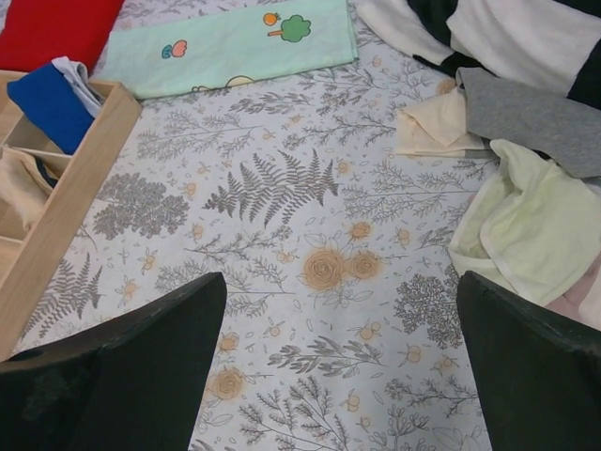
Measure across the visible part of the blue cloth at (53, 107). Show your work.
Real size ≈ 6.0 cm
Endpoints: (34, 124), (73, 90)
Size in the image = sqrt((73 - 34)^2 + (124 - 90)^2) = 52 px
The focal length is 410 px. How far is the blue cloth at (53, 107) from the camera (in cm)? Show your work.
Depth = focal length * real size / size in the image = 410 * 6.0 / 52 = 47.3 cm
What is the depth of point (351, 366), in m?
0.37
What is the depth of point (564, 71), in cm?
38.0
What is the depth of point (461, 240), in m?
0.39
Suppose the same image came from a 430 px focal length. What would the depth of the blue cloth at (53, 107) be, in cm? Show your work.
Depth = focal length * real size / size in the image = 430 * 6.0 / 52 = 49.6 cm
